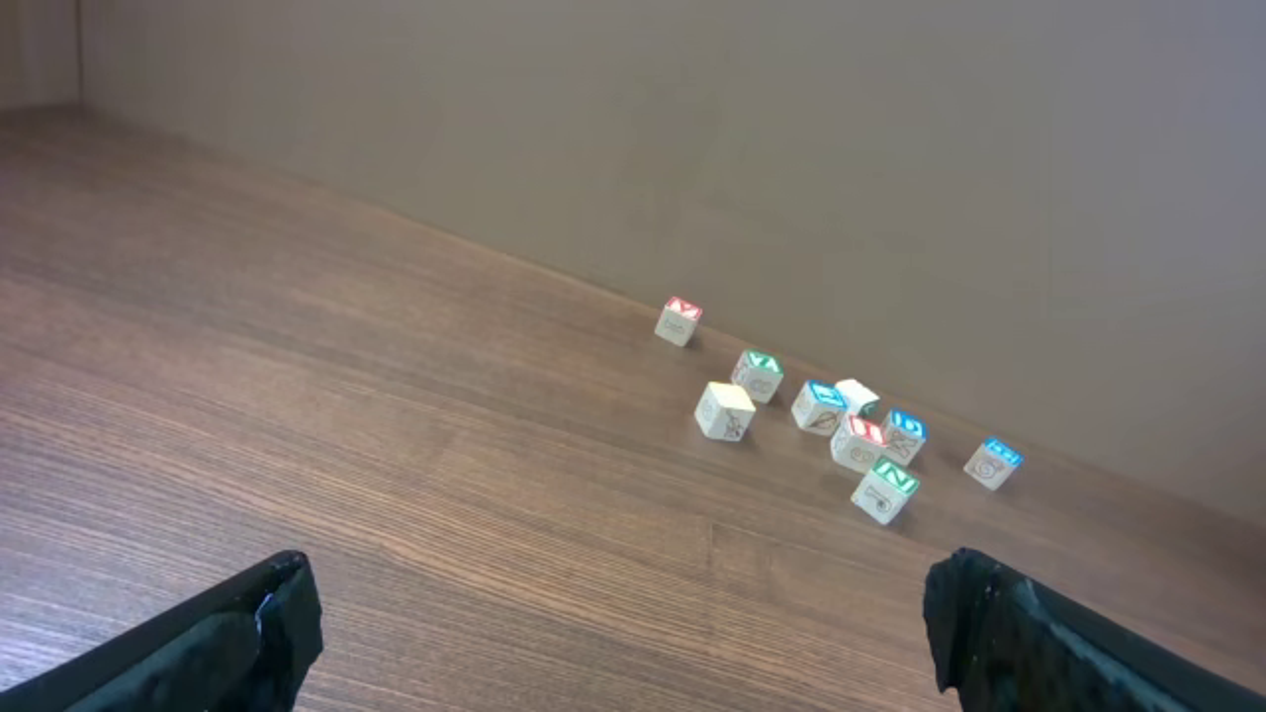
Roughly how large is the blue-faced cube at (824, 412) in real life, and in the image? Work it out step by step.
Actual size ≈ 3.9 cm
Edges: (797, 396), (840, 421)
Apparent size = √((840 - 797)² + (421 - 396)²) = 50 px
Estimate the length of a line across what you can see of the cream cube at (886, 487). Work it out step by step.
Actual size ≈ 3.9 cm
Edges: (867, 513), (901, 469)
Apparent size = √((901 - 867)² + (513 - 469)²) = 56 px
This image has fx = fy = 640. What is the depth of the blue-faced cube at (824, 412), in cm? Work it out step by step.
Distance = focal length × actual size / apparent size = 640 × 3.9 / 50 = 49.9 cm
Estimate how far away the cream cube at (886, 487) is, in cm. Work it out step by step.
Distance = focal length × actual size / apparent size = 640 × 3.9 / 56 = 44.6 cm
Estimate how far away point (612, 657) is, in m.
0.284
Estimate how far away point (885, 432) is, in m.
0.525
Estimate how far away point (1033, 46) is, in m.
0.505
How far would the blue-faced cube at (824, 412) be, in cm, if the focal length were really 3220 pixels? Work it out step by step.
Distance = focal length × actual size / apparent size = 3220 × 3.9 / 50 = 251.2 cm
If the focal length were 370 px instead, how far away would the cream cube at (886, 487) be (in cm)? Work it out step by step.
Distance = focal length × actual size / apparent size = 370 × 3.9 / 56 = 25.8 cm
